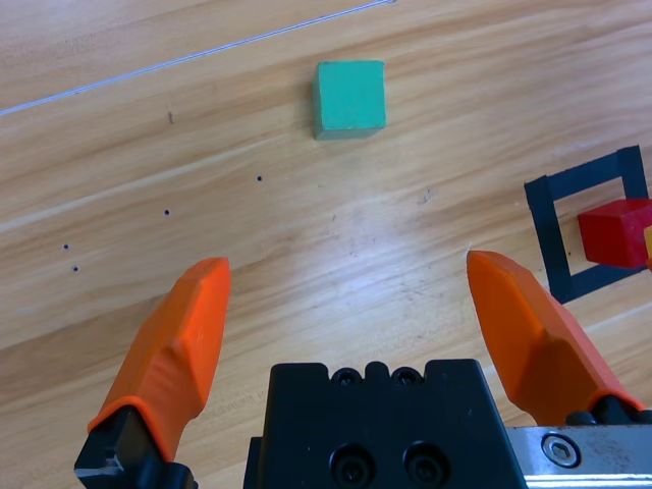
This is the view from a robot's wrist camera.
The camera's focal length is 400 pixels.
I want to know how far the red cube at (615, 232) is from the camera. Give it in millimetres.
roughly 283 millimetres
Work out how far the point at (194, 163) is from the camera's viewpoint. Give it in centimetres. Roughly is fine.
roughly 27 centimetres
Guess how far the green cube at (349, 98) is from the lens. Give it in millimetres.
roughly 240 millimetres
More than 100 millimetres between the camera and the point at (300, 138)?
yes
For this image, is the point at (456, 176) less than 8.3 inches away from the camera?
no
